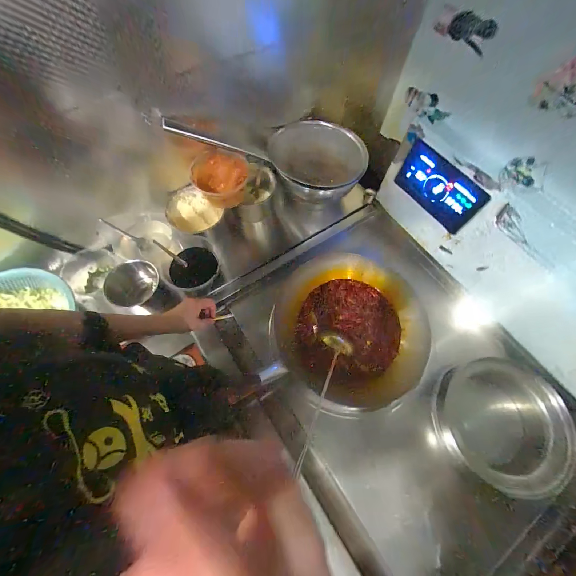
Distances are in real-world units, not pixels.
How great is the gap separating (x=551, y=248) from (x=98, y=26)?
0.949 meters

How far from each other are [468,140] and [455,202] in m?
0.139

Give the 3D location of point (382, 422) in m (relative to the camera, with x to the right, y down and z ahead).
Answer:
(0.316, 0.447, 0.885)

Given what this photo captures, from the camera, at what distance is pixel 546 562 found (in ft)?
1.829

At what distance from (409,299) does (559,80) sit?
614 millimetres

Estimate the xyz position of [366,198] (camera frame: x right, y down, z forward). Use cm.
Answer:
(27.0, -30.9, 91.1)

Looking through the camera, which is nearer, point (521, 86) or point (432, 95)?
point (521, 86)

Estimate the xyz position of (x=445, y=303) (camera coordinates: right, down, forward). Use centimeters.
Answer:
(50.4, 4.9, 85.0)

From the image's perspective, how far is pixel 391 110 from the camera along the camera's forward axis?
741 mm

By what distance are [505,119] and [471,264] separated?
1.140ft

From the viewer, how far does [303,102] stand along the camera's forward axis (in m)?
0.757

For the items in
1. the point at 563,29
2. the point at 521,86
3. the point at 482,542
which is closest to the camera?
the point at 563,29

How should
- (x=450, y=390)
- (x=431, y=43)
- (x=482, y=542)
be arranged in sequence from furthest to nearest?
1. (x=450, y=390)
2. (x=482, y=542)
3. (x=431, y=43)

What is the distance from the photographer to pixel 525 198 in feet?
1.901

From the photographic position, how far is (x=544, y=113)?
1.657 feet

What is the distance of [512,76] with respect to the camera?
52.1 centimetres

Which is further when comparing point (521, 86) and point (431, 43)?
point (431, 43)

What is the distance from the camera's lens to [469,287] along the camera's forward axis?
0.784m

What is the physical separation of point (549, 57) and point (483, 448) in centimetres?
88.4

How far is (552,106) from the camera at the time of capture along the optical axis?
0.491 meters

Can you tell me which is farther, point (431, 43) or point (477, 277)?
point (477, 277)

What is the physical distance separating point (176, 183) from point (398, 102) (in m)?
0.658

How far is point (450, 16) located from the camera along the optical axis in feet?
1.692
